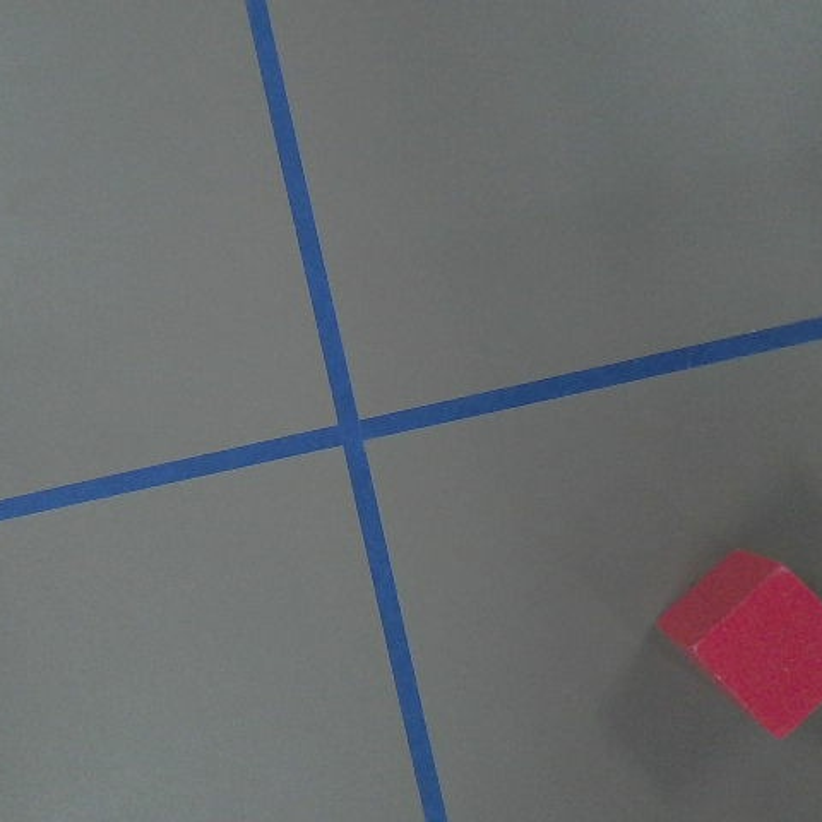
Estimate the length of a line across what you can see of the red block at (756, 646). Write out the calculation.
Physical span: about 5.0 cm
Edges: (720, 683), (811, 592)
Span in pixels = sqrt((811 - 720)^2 + (683 - 592)^2) = 129 px
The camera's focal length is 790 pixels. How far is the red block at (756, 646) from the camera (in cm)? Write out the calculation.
Distance from the camera = focal length * physical span / span in pixels = 790 * 5.0 / 129 = 30.6 cm
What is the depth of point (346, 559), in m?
0.372
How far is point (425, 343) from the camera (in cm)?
37.2
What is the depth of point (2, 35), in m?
0.393
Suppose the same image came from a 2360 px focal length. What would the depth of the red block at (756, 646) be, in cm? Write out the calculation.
Distance from the camera = focal length * physical span / span in pixels = 2360 * 5.0 / 129 = 91.5 cm
